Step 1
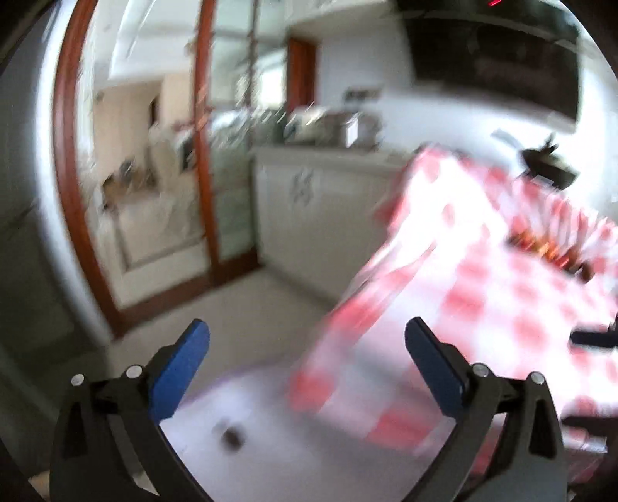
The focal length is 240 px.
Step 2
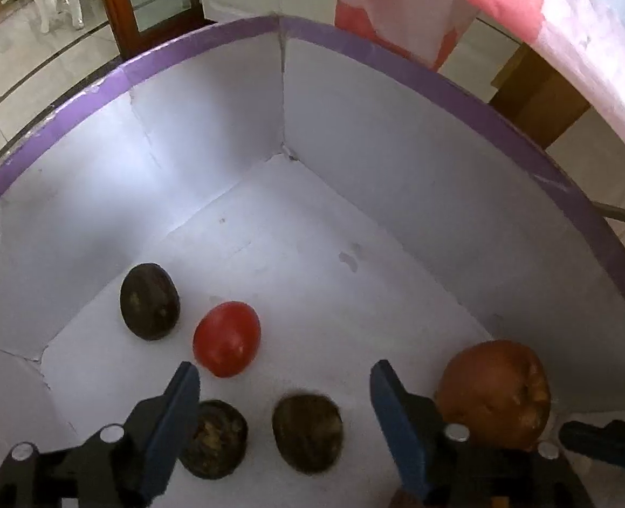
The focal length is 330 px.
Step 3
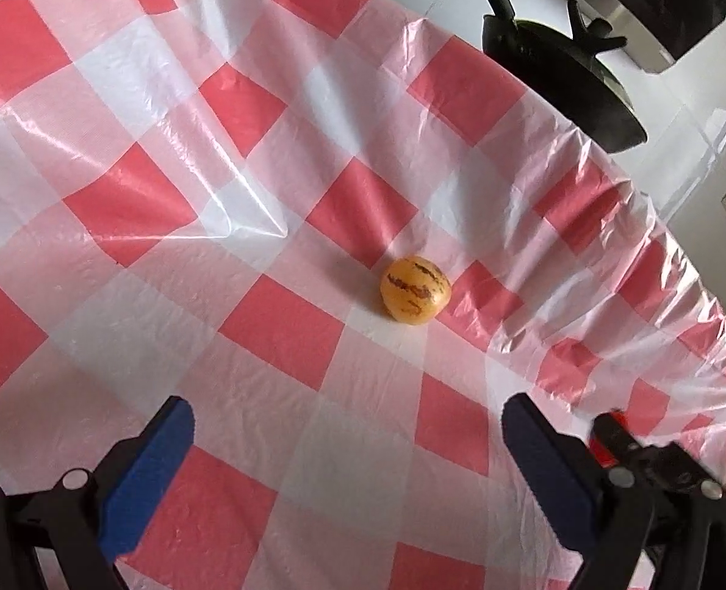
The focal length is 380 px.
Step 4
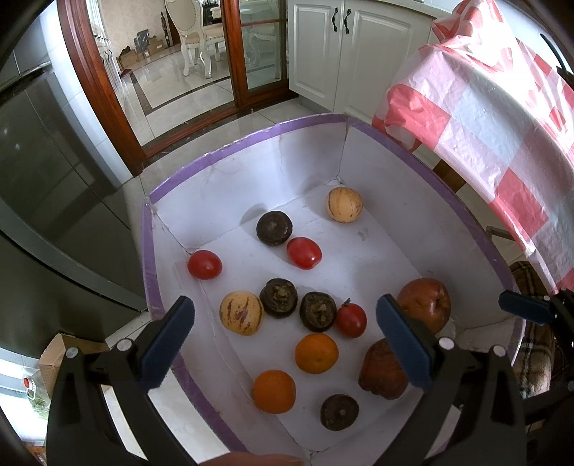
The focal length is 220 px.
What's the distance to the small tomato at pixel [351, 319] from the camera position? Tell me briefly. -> That's 204 mm.
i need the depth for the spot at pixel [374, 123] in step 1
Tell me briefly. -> Looks like 1013 mm.
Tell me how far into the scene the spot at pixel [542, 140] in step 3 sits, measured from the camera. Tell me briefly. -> Maybe 202 mm.
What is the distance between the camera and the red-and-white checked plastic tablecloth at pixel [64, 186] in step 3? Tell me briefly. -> Estimated at 125 mm.
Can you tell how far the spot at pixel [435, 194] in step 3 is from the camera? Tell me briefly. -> It's roughly 241 mm from the lens.
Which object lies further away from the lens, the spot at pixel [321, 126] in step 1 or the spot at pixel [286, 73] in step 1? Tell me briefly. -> Farther: the spot at pixel [286, 73] in step 1
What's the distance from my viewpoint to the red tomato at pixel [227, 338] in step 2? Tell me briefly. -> Close to 159 mm.
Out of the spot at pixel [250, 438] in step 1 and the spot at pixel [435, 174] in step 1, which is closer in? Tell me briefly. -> I'd say the spot at pixel [250, 438] in step 1.
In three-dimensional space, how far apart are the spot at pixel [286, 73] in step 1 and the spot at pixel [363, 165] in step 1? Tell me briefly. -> My estimate is 1101 mm.
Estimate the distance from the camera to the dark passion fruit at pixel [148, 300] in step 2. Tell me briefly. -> It's 161 mm away.
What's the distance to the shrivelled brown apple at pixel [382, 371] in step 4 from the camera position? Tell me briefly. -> Maybe 160 mm.
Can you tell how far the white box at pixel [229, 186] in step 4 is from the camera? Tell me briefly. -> The depth is 232 mm.
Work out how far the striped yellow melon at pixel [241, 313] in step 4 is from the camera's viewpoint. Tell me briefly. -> That's 199 mm.
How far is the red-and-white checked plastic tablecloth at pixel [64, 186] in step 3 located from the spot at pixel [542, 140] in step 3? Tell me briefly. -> It's about 264 mm.
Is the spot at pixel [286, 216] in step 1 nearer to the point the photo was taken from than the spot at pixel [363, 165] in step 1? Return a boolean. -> False
